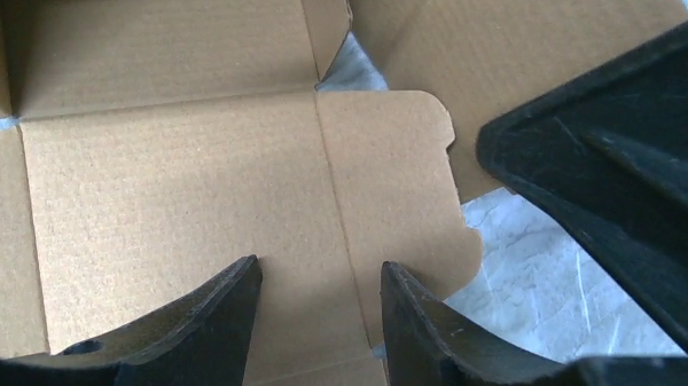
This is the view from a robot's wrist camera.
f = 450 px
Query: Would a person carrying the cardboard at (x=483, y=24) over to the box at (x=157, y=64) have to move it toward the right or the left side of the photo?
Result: left
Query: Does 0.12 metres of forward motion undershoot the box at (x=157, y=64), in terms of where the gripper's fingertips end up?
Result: Nope
